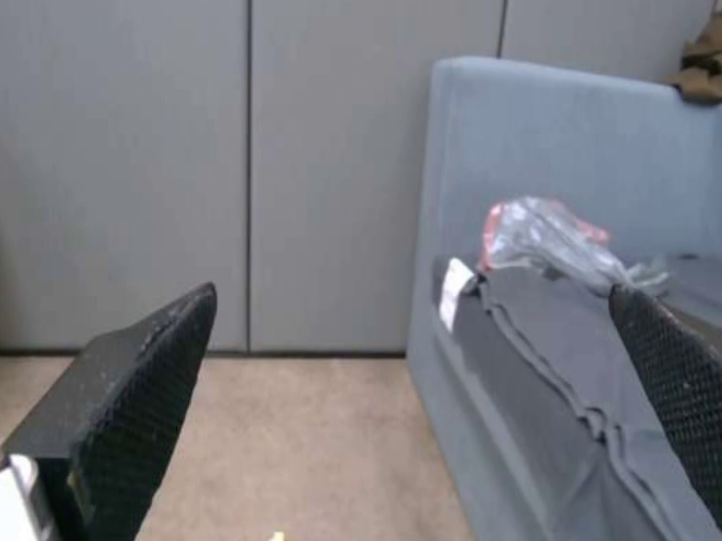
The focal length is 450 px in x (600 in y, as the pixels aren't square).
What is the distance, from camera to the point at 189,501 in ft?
2.59

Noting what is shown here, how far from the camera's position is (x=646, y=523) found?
1.249ft

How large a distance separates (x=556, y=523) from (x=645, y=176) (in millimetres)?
792

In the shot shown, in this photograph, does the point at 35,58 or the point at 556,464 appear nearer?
the point at 556,464

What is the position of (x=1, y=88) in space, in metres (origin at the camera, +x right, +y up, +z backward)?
(-0.750, 0.286, -0.974)

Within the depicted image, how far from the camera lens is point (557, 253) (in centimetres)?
79.3

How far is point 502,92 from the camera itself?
966 mm

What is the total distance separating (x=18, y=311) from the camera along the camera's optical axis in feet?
3.63

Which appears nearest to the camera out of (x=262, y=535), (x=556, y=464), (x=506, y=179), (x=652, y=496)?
(x=652, y=496)

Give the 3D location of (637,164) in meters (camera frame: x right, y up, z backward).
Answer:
(0.643, 0.185, -1.030)

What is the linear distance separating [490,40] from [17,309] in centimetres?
123.8

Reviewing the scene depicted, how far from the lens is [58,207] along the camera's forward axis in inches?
41.54

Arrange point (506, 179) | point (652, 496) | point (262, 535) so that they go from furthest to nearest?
point (506, 179), point (262, 535), point (652, 496)

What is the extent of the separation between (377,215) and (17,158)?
814mm

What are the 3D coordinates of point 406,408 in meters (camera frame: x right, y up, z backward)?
(0.110, -0.250, -1.083)

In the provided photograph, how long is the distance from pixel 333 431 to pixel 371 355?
1.046 feet

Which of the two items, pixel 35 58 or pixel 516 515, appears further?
pixel 35 58

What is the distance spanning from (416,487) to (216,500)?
373 millimetres

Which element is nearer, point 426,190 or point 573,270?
point 573,270

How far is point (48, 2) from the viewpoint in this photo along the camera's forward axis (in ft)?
3.10

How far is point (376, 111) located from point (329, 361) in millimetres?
501

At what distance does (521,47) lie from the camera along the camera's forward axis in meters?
1.12

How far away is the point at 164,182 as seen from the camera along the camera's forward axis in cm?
107.6
